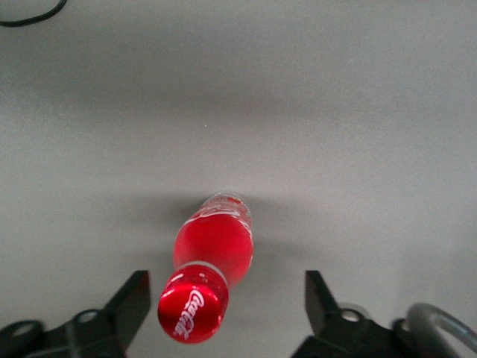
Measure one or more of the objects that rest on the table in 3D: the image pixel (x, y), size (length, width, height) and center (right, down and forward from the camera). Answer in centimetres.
1. red coca-cola bottle: [213, 248]; [4.6, 4.0, 18.3]; [-1.4, 3.8, 20.3] cm

